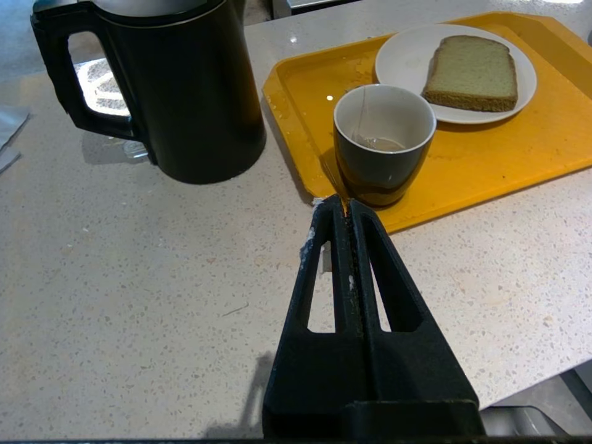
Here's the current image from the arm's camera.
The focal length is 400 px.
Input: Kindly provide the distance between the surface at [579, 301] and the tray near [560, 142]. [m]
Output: 0.20 m.
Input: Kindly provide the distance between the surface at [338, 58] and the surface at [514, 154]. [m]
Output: 0.26 m.
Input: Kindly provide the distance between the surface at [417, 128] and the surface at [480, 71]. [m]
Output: 0.20 m.
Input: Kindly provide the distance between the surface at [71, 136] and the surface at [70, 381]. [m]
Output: 0.30 m.
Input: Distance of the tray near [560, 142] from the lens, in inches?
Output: 18 in.
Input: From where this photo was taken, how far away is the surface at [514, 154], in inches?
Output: 18 in.
